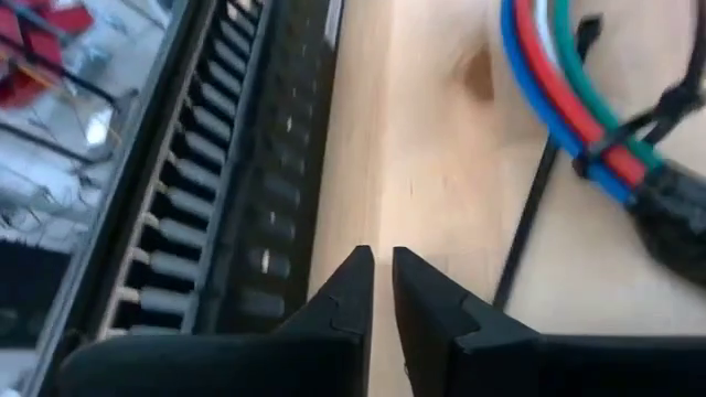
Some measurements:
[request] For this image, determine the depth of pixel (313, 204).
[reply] The depth is 6.2 inches.
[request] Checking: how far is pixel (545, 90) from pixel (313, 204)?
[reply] Close to 3.8 inches.
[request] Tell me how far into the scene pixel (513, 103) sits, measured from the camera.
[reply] About 5.1 inches from the camera.
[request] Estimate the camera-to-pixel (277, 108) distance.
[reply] 5.6 inches from the camera.
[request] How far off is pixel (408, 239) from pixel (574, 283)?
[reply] Approximately 2.1 inches.
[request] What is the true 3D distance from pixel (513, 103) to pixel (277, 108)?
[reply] My estimate is 3.6 inches.
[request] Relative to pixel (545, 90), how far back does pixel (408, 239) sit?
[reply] About 1.2 inches.
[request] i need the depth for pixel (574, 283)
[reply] About 3.9 inches from the camera.
